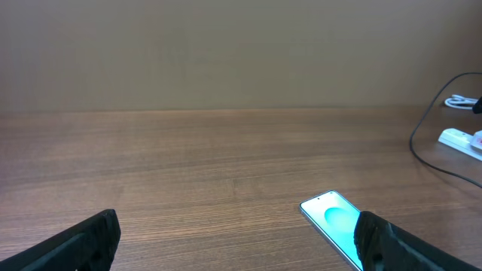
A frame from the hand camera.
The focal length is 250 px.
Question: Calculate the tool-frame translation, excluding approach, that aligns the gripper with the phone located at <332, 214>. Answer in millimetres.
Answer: Right: 121 millimetres, down: 163 millimetres.

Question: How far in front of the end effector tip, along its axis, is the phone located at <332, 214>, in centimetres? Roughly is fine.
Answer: 17 centimetres.

